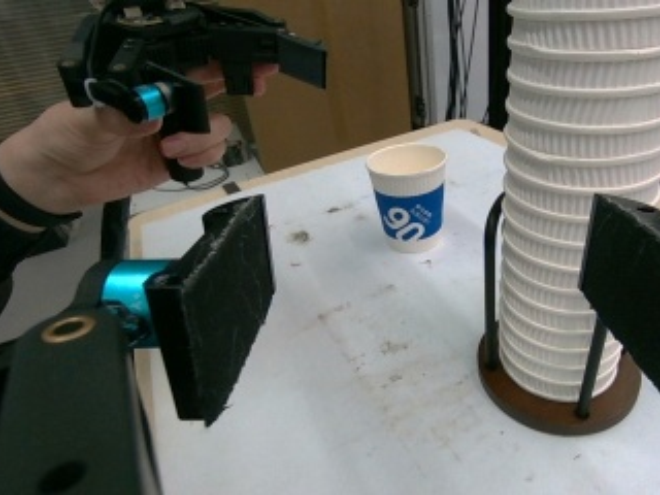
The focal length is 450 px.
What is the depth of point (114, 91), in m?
0.204
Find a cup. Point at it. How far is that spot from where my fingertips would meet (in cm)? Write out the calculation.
Where the fingertips would meet: at (427, 273), depth ~ 11.2 cm
Cup: at (409, 182), depth ~ 40.9 cm
Ahead = object depth - fingertip depth = 40.9 - 11.2 = 29.7 cm
Right of the fingertips ~ 0.7 cm
Down from the fingertips ~ -6.5 cm
Distance = sqrt(ahead**2 + right**2 + down**2) = sqrt(29.7**2 + 0.7**2 + (-6.5)**2) = 30.4 cm
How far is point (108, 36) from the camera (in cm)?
23.3
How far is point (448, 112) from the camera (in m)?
1.455
